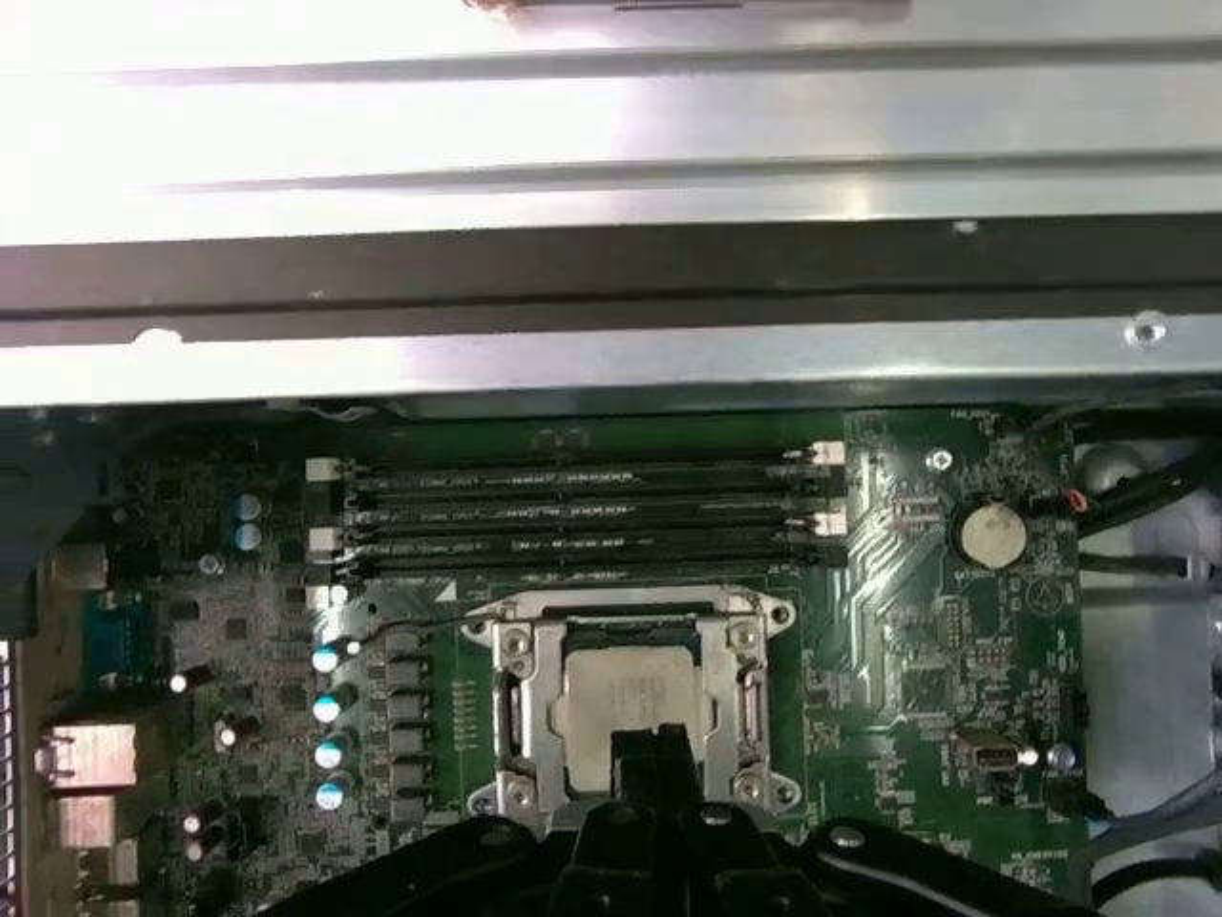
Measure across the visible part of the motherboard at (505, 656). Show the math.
Physical size ≈ 30.5 cm
Endpoints: (83, 670), (1079, 638)
Size in the image = √((1079 − 83)² + (670 − 638)²) = 997 px
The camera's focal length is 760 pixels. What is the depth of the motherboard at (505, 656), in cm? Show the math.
Distance from the camera = focal length × physical size / size in the image = 760 × 30.5 / 997 = 23.2 cm
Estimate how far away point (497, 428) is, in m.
0.234
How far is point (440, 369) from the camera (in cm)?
8.6
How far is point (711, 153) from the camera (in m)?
0.263
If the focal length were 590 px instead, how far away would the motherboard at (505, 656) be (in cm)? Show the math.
Distance from the camera = focal length × physical size / size in the image = 590 × 30.5 / 997 = 18.0 cm
